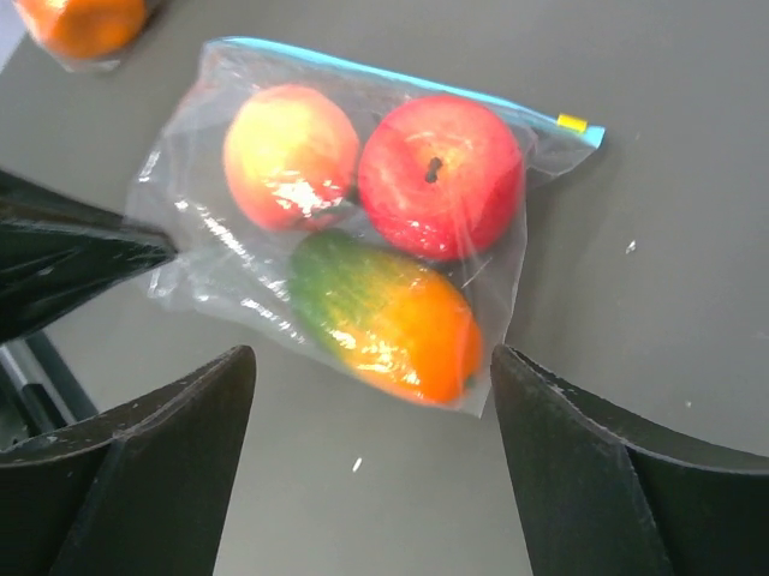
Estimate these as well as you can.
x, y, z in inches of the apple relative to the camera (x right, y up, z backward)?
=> (0.9, 2.0, -8.0)
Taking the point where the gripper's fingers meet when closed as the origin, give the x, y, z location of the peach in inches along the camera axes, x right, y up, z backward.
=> (-1.6, 3.3, -2.8)
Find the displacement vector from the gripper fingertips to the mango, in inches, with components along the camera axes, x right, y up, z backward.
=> (0.2, 0.4, -2.1)
